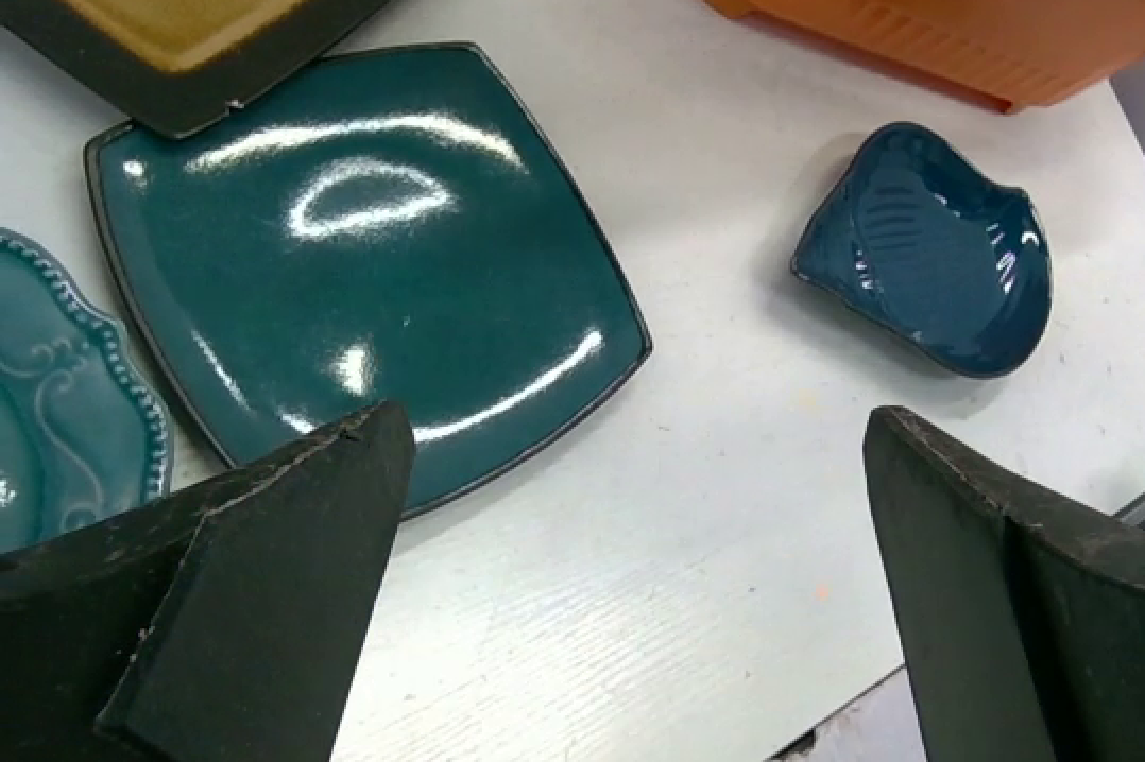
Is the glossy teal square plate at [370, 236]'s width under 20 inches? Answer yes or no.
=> Yes.
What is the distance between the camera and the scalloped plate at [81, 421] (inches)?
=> 10.6
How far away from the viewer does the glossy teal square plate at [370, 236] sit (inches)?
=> 13.2
